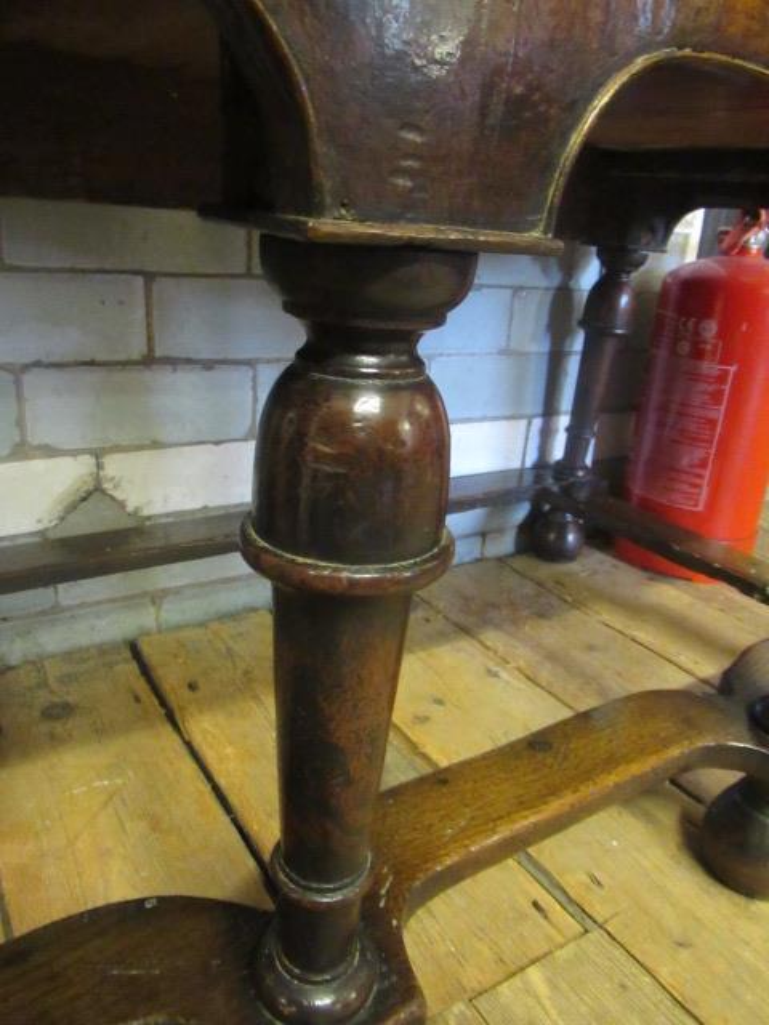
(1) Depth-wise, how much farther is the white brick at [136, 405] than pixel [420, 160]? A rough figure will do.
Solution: approximately 536 millimetres
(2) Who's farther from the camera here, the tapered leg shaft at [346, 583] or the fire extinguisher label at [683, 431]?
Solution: the fire extinguisher label
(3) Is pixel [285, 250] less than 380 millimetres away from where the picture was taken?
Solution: no
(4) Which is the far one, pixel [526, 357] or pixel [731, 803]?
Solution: pixel [526, 357]
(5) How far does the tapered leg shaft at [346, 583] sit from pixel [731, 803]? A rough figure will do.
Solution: approximately 485 millimetres
